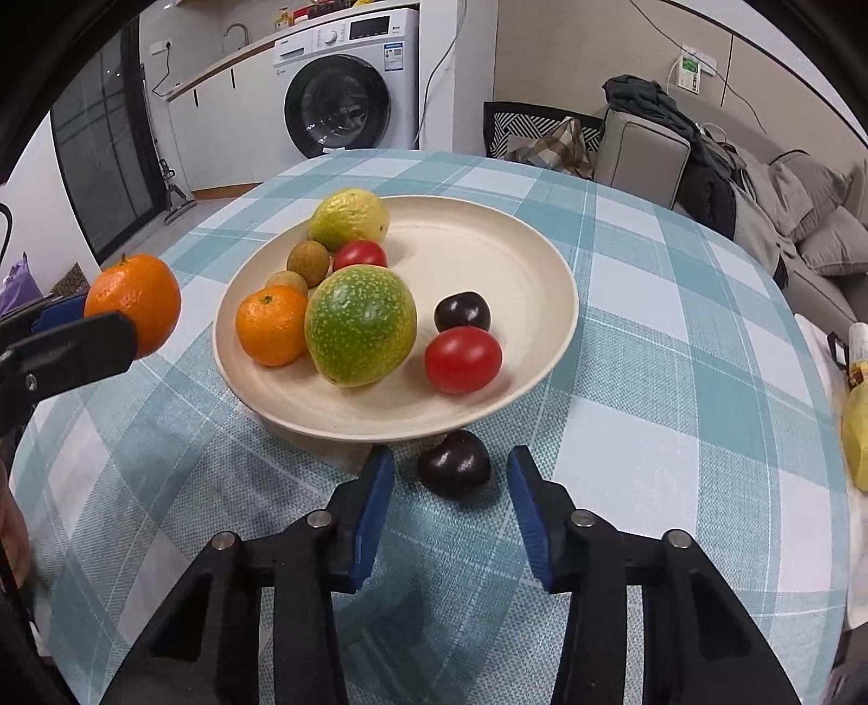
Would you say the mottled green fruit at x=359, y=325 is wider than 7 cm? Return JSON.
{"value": false}
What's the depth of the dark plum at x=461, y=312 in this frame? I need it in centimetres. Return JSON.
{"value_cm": 14.9}
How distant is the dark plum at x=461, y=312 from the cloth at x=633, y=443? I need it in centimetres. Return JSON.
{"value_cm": 10.1}
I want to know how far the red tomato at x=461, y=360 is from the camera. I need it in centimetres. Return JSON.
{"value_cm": 12.9}
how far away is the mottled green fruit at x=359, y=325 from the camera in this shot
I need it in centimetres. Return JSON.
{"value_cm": 11.7}
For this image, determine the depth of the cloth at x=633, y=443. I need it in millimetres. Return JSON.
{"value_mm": 137}
